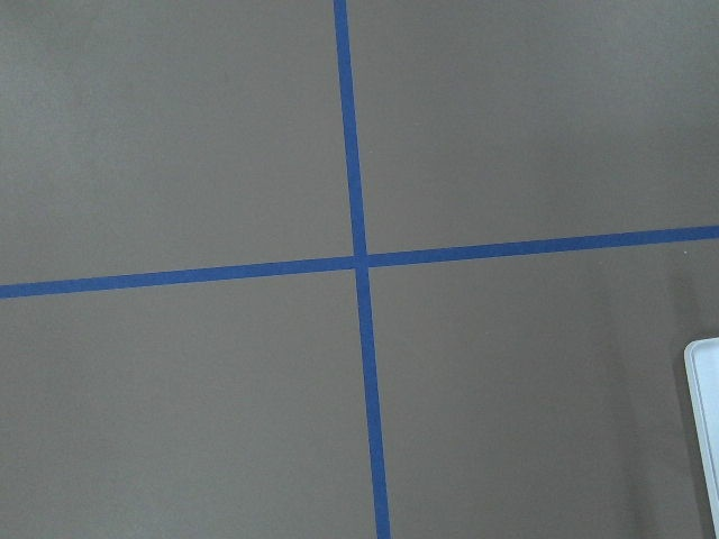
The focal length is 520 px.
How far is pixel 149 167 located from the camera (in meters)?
0.405

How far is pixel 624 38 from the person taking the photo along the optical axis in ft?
1.327

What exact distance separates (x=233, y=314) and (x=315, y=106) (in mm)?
173

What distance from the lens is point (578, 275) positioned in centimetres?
39.1

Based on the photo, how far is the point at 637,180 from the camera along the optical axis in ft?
1.298

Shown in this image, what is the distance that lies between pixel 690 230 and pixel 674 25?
162mm

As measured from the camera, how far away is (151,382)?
0.393 metres

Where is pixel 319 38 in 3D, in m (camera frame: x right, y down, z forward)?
(-0.032, -0.184, 0.410)

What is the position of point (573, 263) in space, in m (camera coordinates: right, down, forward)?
(0.160, -0.007, 0.392)

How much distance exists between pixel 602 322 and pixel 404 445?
172 millimetres

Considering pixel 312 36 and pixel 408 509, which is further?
pixel 312 36

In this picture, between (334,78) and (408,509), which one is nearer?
(408,509)

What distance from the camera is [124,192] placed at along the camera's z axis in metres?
0.404

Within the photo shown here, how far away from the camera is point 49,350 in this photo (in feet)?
1.300

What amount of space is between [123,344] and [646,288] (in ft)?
1.296

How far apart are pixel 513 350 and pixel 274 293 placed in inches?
7.24

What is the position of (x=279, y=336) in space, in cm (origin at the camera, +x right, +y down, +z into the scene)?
(-6.1, 4.8, 39.3)

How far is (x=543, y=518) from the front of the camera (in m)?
0.378

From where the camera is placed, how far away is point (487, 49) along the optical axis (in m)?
0.406

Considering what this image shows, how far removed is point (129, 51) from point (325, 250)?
223mm
